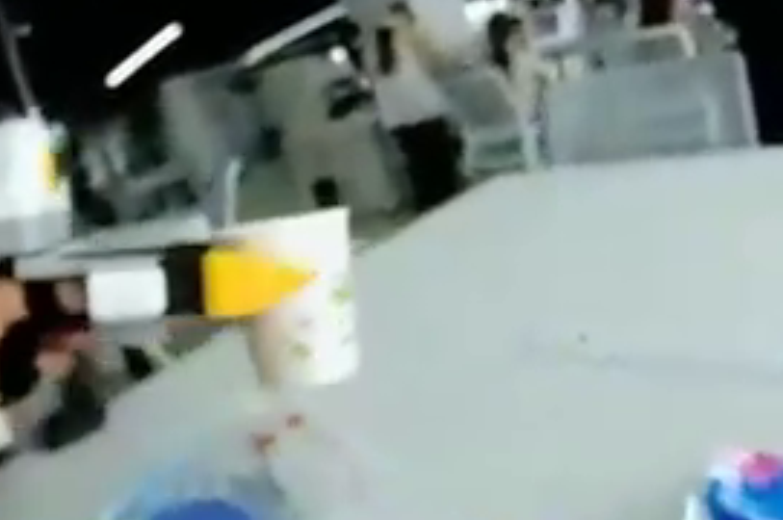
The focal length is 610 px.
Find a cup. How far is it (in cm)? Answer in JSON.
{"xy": [301, 342], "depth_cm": 28.8}
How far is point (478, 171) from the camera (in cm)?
324.6
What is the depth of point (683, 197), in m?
0.721
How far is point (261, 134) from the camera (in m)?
4.716
